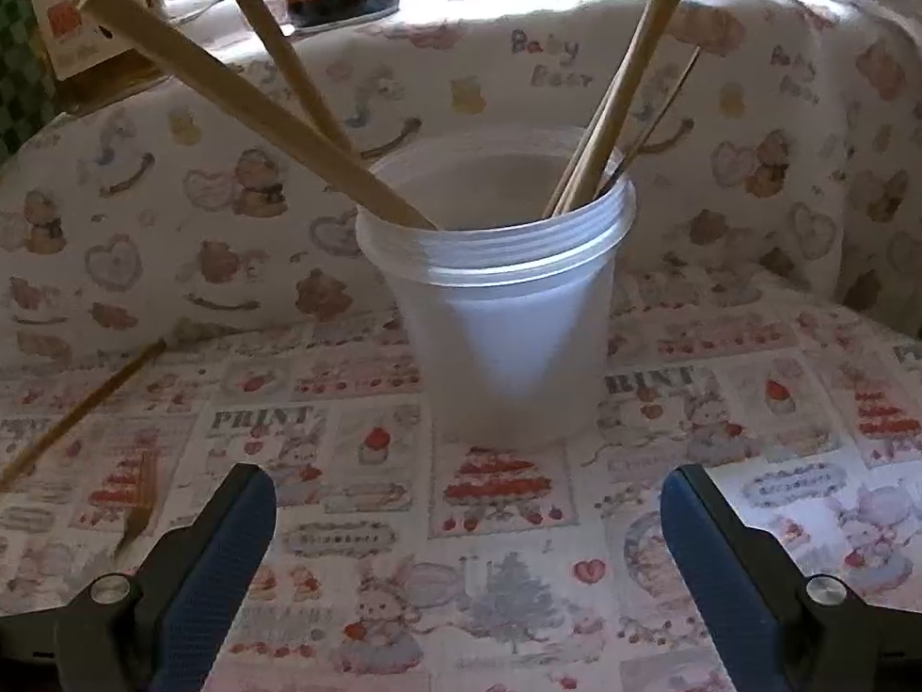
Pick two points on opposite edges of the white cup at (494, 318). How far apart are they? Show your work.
Physical size ≈ 13.2 cm
Endpoints: (492, 446), (497, 128)
Apparent size = sqrt((497 - 492)^2 + (446 - 128)^2) = 318 px
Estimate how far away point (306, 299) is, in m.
0.301
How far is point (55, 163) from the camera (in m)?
0.234
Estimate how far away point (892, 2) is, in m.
0.221
